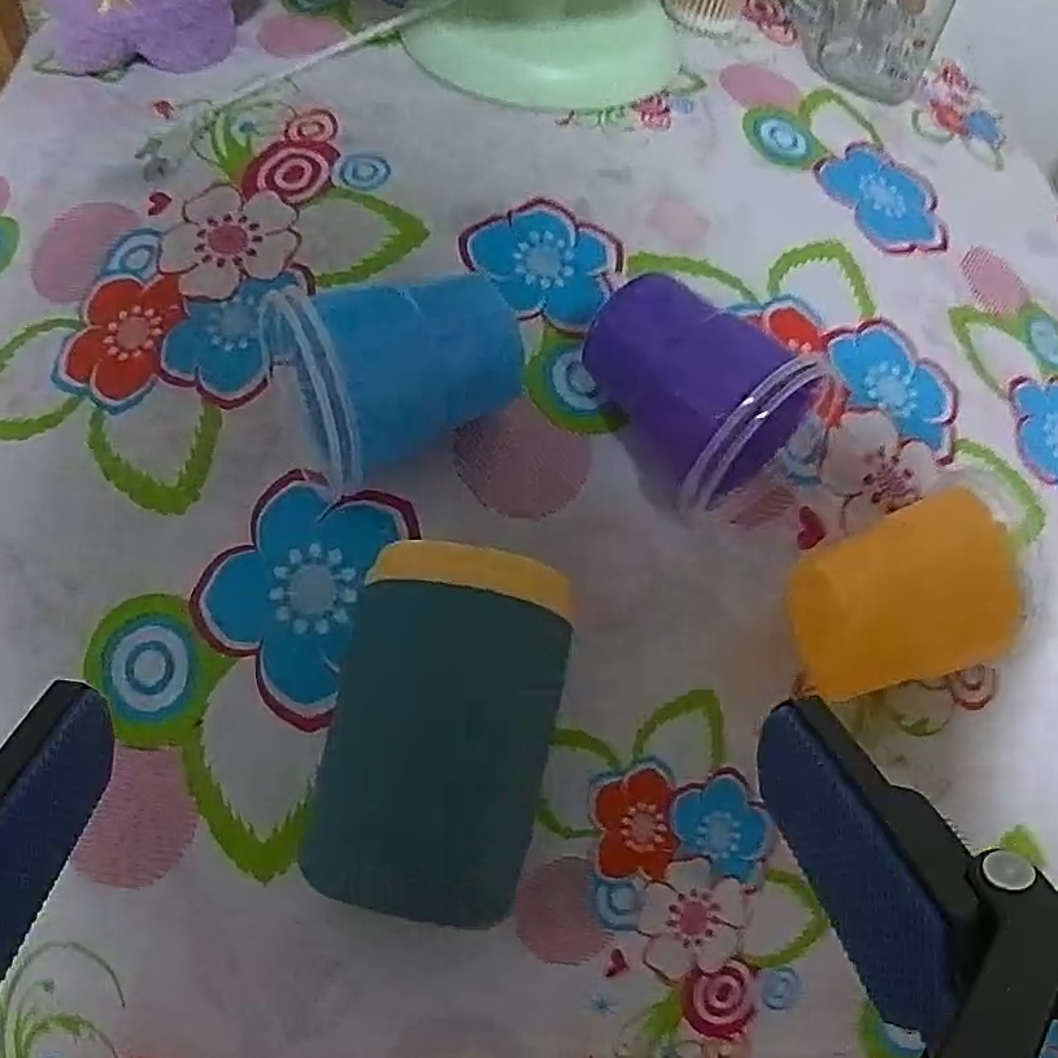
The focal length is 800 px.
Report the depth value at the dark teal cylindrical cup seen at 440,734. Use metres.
0.210m
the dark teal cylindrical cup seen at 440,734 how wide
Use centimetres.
6.4cm
